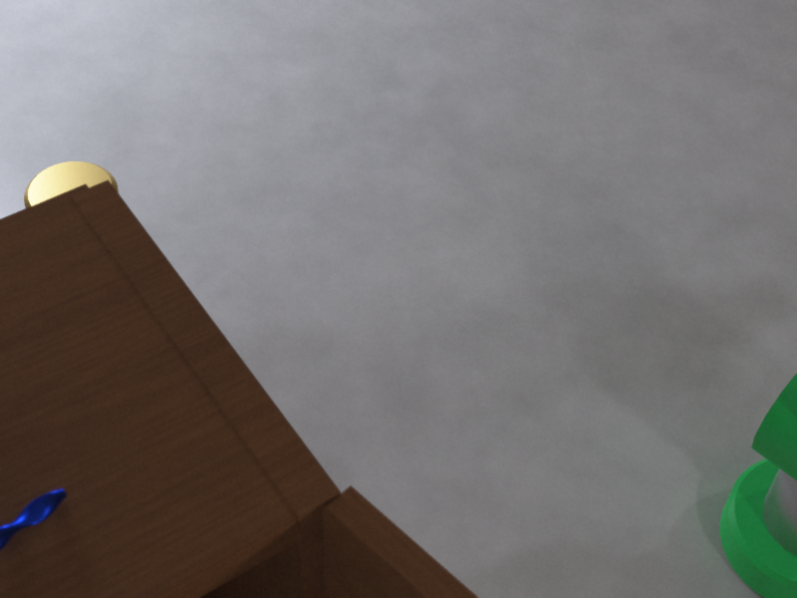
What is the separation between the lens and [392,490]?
0.980 metres

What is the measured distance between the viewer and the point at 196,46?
4.307 ft

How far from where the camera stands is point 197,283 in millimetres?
1108

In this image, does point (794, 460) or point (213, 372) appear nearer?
point (213, 372)

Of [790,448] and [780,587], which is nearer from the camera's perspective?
[790,448]

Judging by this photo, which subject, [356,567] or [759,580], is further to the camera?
[759,580]

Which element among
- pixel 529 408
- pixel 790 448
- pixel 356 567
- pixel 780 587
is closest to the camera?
pixel 356 567

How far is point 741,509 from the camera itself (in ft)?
3.078

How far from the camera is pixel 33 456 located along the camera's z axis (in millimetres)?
463

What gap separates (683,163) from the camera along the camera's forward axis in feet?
4.011

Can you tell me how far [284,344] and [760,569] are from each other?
41.6 cm

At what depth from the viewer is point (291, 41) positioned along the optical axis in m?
1.322

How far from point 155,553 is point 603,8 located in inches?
41.75

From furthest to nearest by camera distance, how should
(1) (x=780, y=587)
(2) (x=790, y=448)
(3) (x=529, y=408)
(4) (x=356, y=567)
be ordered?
(3) (x=529, y=408) → (1) (x=780, y=587) → (2) (x=790, y=448) → (4) (x=356, y=567)

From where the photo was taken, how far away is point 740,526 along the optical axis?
929 millimetres

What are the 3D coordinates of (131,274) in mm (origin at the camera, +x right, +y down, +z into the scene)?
(-109, -10, 519)

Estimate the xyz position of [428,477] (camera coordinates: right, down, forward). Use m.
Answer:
(0.023, 0.138, 0.988)

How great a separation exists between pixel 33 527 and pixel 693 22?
108.6 cm

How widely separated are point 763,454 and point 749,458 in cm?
14.8

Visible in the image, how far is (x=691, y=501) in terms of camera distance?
38.66 inches

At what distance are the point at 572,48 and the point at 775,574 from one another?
0.627m

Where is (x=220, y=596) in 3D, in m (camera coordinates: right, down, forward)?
(-0.090, 0.151, 0.651)

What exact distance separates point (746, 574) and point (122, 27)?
0.827 meters
